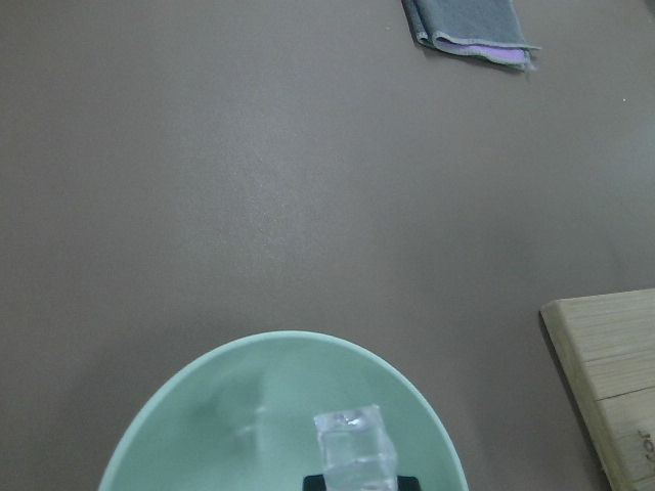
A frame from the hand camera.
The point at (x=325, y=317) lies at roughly 26 centimeters from the camera.
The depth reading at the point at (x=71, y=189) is 25 centimeters.
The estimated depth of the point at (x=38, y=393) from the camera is 20 centimeters.
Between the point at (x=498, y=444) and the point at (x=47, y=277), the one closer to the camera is the point at (x=47, y=277).
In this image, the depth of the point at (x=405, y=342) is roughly 27 centimeters.
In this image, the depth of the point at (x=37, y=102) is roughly 26 centimeters.
